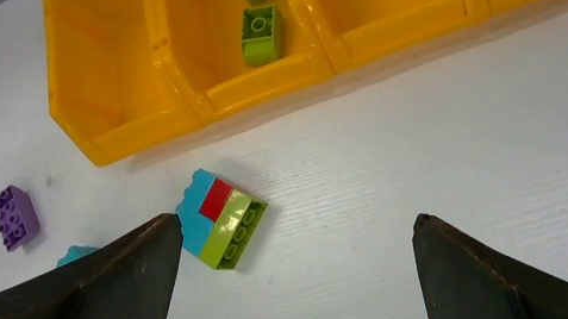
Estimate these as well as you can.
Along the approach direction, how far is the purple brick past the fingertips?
17.6 cm
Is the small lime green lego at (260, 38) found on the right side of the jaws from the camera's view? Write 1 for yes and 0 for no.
0
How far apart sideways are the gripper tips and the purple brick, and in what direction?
28.1 cm to the left
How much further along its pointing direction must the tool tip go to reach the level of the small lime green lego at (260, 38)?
25.8 cm
